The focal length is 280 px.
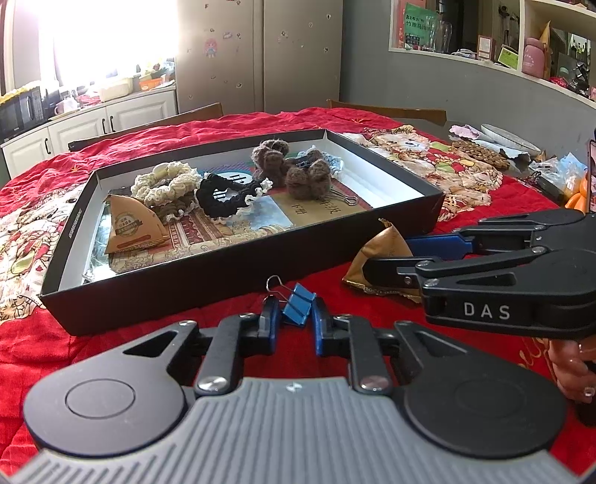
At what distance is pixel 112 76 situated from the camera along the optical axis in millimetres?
1429

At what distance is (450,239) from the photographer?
6.67 inches

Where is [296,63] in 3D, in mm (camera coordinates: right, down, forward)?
(7, -926, 1281)

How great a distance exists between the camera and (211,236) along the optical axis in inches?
8.70

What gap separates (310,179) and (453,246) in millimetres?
143

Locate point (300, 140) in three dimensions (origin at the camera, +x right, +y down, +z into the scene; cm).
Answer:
(0.7, -13.2, 36.7)

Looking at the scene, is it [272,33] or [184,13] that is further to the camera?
[272,33]

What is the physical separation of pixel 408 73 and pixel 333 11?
59.4 cm

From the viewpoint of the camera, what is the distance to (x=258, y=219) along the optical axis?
0.24 m

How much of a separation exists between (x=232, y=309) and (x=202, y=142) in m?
0.36

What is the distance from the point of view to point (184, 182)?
0.23 metres

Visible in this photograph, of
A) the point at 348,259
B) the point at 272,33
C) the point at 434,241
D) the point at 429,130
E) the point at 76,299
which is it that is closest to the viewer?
the point at 76,299

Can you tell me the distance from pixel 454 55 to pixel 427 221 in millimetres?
1041

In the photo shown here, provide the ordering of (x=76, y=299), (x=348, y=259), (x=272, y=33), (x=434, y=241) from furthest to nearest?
1. (x=272, y=33)
2. (x=348, y=259)
3. (x=434, y=241)
4. (x=76, y=299)

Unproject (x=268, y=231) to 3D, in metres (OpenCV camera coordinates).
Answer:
(-0.022, -0.005, 0.228)

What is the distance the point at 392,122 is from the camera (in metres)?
0.56

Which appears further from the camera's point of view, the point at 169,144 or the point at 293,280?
the point at 169,144

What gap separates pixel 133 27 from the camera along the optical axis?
133.0 centimetres

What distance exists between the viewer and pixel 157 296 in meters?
0.15

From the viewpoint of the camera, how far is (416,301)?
0.552ft

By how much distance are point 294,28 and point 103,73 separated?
1.45m

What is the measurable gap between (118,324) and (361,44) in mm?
1637

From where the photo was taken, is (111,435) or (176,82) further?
(176,82)
